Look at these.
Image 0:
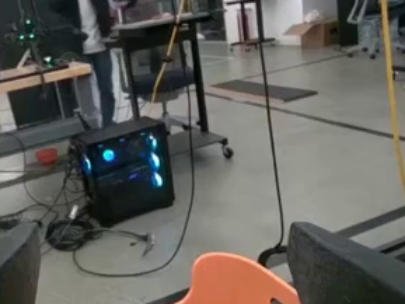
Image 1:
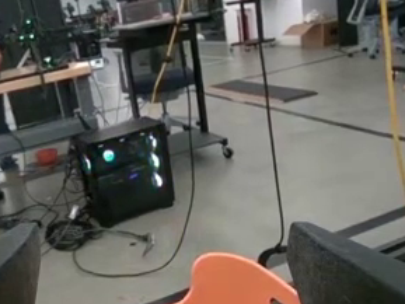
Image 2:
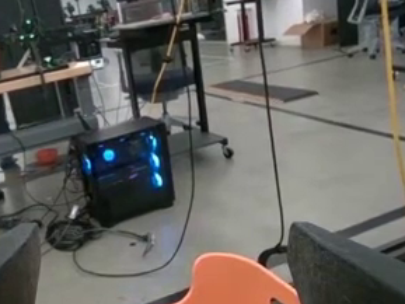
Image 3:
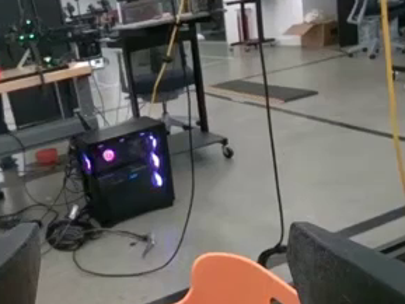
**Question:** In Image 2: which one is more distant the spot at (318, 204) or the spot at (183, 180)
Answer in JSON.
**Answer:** {"estimate": "spot at (183, 180)"}

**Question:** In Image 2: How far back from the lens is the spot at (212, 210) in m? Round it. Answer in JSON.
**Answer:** {"estimate_m": 2.1}

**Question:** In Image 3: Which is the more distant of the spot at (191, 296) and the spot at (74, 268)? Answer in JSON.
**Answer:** {"estimate": "spot at (74, 268)"}

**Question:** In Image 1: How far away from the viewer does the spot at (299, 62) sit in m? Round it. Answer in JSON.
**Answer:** {"estimate_m": 4.6}

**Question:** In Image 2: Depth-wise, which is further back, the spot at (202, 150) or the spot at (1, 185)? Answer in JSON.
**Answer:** {"estimate": "spot at (202, 150)"}

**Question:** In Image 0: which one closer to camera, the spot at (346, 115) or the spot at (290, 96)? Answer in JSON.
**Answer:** {"estimate": "spot at (346, 115)"}

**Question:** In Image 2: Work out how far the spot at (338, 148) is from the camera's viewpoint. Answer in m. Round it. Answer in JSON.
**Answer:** {"estimate_m": 2.5}

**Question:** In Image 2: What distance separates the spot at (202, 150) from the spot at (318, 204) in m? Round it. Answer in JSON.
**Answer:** {"estimate_m": 0.9}

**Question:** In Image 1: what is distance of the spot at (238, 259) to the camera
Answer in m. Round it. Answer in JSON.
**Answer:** {"estimate_m": 0.3}

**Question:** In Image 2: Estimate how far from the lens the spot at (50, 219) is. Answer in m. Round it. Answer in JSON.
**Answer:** {"estimate_m": 2.0}

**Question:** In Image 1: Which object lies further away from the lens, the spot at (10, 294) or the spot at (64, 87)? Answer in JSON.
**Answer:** {"estimate": "spot at (64, 87)"}

